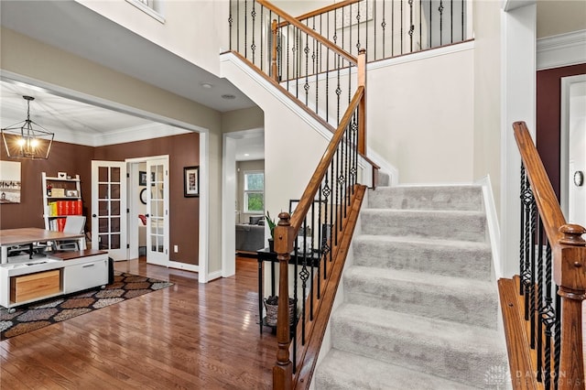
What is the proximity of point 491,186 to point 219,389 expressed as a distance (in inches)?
92.1

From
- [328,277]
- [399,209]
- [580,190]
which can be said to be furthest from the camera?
[580,190]

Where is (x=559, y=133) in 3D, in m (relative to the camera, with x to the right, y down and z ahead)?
(2.09, -0.48, 2.27)

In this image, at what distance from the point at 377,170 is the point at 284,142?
1.03 metres

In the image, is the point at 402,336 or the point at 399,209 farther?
the point at 399,209

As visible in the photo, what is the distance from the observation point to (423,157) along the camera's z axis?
3268 mm

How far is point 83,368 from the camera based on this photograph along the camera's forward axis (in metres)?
2.30

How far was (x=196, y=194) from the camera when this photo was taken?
17.2ft

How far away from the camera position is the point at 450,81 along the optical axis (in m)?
3.08

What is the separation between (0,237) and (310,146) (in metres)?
4.50

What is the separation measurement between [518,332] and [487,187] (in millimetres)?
1063

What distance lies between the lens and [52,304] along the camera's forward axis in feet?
12.0

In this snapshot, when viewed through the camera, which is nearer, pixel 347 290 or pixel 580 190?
pixel 347 290

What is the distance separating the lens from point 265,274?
9.94 feet

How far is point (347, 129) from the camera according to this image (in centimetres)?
240

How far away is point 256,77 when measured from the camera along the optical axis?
3.29 metres

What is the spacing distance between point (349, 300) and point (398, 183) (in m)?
1.85

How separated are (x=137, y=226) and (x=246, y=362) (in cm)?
501

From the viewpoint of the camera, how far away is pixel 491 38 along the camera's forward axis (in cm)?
200

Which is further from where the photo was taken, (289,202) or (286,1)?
(286,1)

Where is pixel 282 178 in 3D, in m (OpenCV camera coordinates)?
(-0.11, -0.18, 3.15)

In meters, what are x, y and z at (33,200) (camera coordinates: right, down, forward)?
(-5.24, 0.12, 5.87)

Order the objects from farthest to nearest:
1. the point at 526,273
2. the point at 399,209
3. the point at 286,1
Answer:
1. the point at 286,1
2. the point at 399,209
3. the point at 526,273
